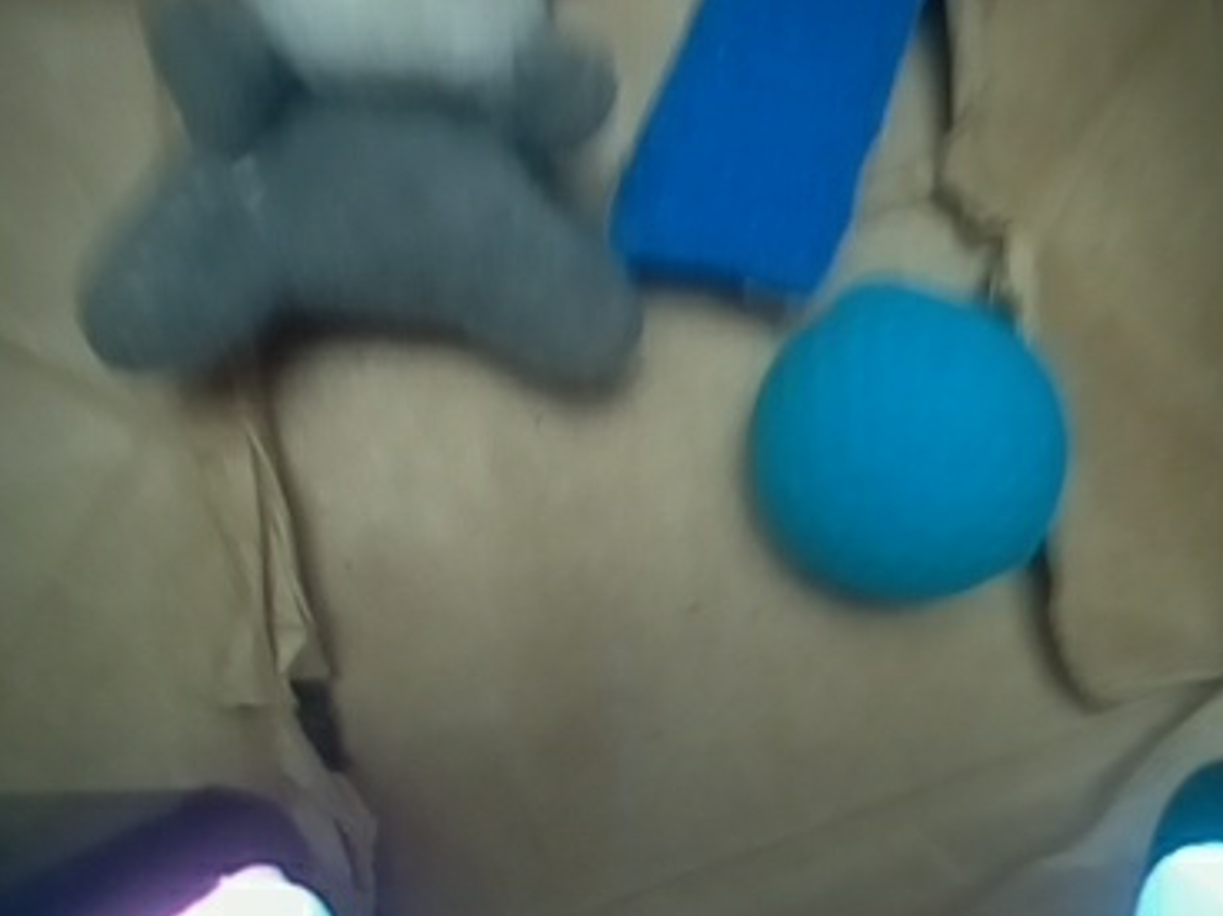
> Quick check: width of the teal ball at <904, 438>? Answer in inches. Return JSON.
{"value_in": 1.5}
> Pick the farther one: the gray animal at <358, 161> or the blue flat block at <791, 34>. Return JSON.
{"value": "blue flat block"}
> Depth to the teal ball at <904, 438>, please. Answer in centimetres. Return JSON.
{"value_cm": 13.1}
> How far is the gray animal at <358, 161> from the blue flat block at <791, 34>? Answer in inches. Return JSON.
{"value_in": 2.2}
